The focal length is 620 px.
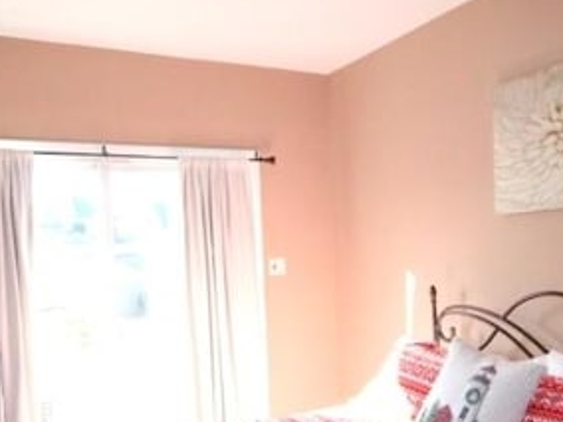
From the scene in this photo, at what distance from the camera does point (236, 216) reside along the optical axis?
3739 mm

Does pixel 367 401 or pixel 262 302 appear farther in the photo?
pixel 262 302

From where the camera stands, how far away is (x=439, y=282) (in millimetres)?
3226

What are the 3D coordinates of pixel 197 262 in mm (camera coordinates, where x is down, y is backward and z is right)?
(306, -3612, -483)

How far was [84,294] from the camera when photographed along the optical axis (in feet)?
11.3

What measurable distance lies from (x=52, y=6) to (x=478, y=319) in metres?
2.45

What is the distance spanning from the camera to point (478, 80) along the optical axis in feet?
9.78

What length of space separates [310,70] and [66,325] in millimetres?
2140

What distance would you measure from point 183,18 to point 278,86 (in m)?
0.98

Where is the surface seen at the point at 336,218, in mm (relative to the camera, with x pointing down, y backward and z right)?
(62, -4077, 359)

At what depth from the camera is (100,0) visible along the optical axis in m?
2.90

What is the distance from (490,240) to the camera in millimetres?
2911

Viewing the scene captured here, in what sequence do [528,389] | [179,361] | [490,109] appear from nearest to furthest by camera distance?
[528,389], [490,109], [179,361]

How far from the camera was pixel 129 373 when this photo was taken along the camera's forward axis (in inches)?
138

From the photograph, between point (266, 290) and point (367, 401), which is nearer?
point (367, 401)

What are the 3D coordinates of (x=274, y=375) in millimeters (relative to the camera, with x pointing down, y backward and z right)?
(1037, -3836, -41)

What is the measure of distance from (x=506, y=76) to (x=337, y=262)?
5.53 ft

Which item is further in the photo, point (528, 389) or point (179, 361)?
point (179, 361)

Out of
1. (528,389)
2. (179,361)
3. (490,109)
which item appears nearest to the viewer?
(528,389)

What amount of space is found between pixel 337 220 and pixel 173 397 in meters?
1.51

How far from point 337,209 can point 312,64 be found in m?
0.91

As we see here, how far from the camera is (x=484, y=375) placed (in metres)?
2.21

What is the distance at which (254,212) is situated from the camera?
3834 mm
